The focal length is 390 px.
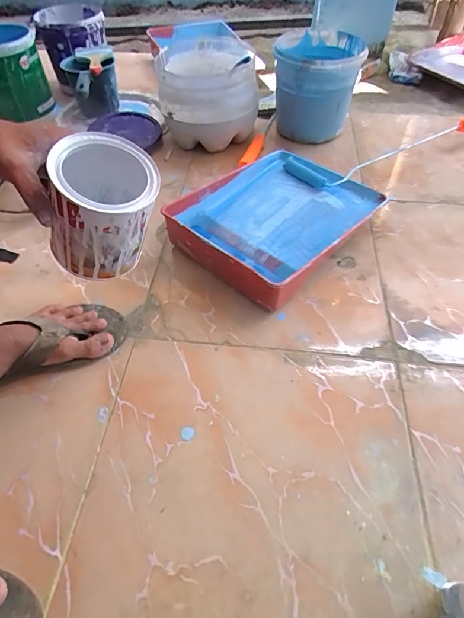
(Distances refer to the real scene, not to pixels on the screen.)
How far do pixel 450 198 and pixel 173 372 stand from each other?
692 millimetres

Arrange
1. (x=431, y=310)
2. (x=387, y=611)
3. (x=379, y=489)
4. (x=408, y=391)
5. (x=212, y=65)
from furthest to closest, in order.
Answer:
(x=212, y=65), (x=431, y=310), (x=408, y=391), (x=379, y=489), (x=387, y=611)

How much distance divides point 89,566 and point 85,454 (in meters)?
0.12

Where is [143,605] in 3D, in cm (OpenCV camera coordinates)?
(-9.2, 30.8, 41.5)

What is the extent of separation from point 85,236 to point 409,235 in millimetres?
620

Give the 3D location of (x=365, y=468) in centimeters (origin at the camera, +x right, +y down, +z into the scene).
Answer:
(16.9, 20.2, 50.2)

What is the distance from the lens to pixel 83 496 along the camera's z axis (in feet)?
1.58

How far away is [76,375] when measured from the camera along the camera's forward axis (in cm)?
58.6

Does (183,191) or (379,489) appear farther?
(183,191)

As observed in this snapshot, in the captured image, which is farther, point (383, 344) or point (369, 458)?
point (383, 344)

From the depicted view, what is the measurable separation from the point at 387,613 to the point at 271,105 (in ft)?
3.55

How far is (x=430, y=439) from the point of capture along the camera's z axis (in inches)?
20.58

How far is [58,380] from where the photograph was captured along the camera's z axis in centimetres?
57.9

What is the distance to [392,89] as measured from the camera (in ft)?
3.84

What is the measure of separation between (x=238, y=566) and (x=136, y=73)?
140.5 cm

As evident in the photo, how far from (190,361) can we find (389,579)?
35.6cm

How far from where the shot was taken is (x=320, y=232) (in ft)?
2.40

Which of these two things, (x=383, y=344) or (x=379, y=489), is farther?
(x=383, y=344)

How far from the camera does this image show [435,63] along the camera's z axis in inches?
49.10

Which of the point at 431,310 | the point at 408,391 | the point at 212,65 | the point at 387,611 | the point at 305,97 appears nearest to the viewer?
the point at 387,611

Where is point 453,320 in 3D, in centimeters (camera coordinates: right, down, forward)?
(36.3, 1.9, 64.5)

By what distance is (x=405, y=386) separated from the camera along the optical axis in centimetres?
57.4

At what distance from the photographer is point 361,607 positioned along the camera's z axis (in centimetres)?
41.7
